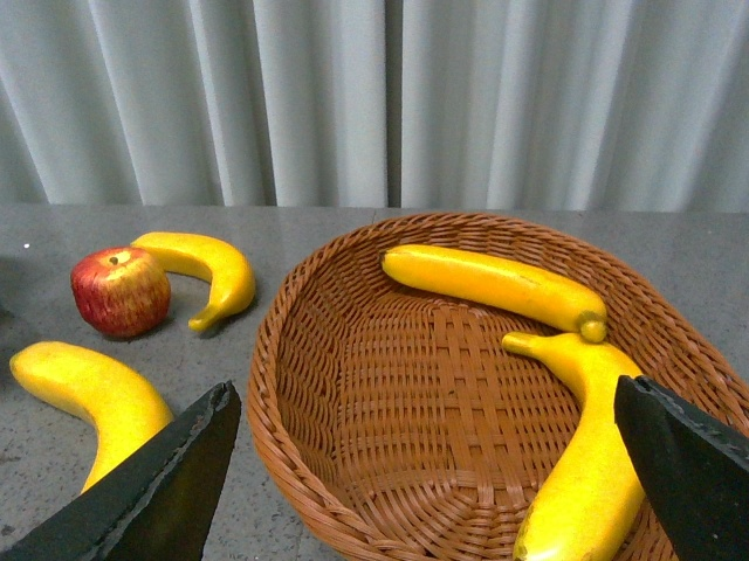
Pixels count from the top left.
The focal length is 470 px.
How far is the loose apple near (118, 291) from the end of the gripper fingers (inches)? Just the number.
13.1

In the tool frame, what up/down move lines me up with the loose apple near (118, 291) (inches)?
down: 4.5

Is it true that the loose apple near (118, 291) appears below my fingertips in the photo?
no

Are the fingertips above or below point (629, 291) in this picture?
below

